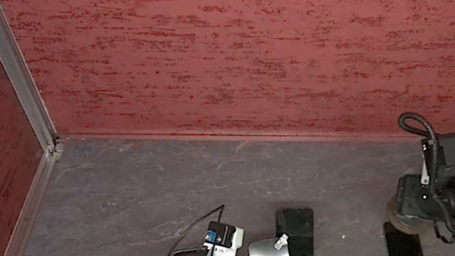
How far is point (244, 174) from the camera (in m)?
1.170
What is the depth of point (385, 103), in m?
1.180
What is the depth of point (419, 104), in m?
1.186
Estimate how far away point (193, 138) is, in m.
1.259
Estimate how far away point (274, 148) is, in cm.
122.0
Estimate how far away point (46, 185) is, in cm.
116.8
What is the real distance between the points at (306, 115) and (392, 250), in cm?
39.2
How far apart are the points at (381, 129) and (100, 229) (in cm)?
70.0
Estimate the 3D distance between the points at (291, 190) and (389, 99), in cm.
31.3
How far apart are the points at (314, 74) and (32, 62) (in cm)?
61.9
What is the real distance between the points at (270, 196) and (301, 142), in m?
0.185
